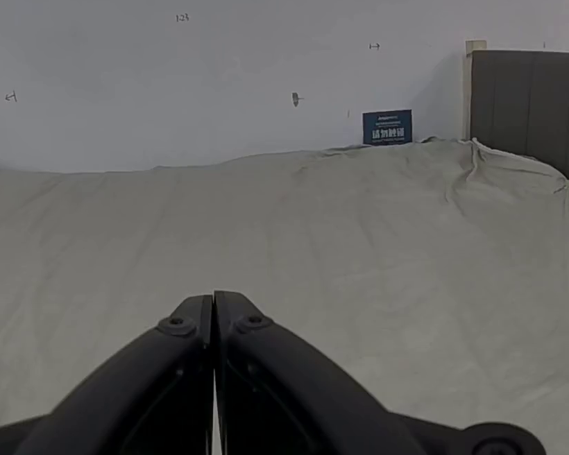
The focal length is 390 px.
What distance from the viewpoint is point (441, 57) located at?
3.909ft

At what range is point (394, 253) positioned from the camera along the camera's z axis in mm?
632

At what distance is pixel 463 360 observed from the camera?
1.368 feet

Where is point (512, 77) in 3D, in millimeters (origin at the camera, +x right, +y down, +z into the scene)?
(633, -359, 913)

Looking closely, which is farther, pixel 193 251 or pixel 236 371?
pixel 193 251

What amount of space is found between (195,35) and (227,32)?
0.100 metres

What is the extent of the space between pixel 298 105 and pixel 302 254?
0.701 meters

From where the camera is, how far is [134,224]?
76.4cm

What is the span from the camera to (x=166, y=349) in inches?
3.22

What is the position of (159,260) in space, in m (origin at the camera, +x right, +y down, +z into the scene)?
(-0.202, 0.060, 0.634)

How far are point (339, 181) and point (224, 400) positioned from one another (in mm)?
884

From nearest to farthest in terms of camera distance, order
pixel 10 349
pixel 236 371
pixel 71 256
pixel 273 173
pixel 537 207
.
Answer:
pixel 236 371 → pixel 10 349 → pixel 71 256 → pixel 537 207 → pixel 273 173

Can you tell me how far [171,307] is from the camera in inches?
20.64

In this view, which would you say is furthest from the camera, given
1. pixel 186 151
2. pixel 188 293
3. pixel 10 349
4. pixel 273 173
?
pixel 186 151

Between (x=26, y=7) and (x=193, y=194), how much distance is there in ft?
2.872

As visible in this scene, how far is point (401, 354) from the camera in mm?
439

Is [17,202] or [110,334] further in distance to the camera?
[17,202]

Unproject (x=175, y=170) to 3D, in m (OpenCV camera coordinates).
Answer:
(-0.316, -0.162, 1.113)

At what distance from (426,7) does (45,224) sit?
1280 millimetres

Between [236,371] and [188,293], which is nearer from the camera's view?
[236,371]

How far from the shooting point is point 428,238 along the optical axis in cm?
66.2

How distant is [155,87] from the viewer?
1.125 meters

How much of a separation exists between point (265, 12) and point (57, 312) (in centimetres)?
100.8
